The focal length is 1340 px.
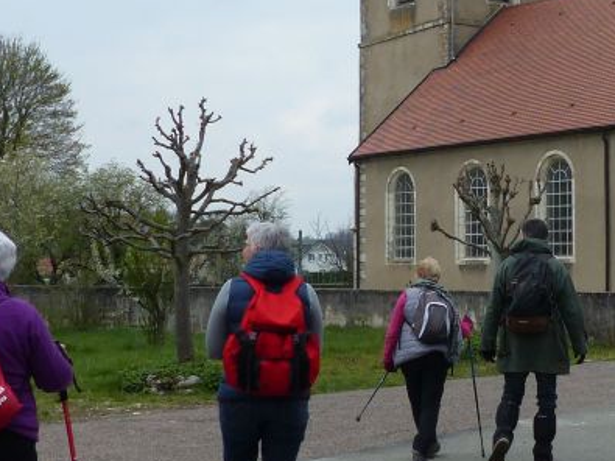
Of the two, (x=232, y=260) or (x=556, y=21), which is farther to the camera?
(x=232, y=260)

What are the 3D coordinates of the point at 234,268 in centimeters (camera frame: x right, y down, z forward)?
(-235, 124, 4487)

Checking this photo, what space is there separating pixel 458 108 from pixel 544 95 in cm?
336

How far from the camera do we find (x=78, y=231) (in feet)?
137

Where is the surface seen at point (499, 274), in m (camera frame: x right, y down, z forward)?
(1.36, 0.32, 9.49)

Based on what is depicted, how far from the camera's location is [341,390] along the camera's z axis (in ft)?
53.1

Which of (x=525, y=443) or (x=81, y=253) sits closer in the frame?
(x=525, y=443)

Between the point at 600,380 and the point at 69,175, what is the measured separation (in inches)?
1298

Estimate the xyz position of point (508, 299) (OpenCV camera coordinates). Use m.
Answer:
(1.43, 0.50, 9.52)

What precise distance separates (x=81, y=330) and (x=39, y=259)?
26.6 ft

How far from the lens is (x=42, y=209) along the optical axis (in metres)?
42.6

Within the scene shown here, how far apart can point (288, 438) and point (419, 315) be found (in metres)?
3.82

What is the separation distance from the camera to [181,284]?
61.7 ft

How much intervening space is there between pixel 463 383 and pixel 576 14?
21.7 metres

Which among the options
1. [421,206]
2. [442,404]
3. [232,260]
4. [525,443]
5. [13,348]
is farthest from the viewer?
[232,260]

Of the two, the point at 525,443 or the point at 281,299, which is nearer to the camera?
the point at 281,299

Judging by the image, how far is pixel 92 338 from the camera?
2989 cm

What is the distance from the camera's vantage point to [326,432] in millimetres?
12146

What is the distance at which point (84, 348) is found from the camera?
85.8 feet

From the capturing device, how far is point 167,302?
3234 centimetres

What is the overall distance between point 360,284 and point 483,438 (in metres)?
27.8

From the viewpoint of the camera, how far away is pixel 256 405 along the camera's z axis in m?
6.13

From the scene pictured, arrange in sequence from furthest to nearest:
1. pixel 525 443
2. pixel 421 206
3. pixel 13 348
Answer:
pixel 421 206
pixel 525 443
pixel 13 348
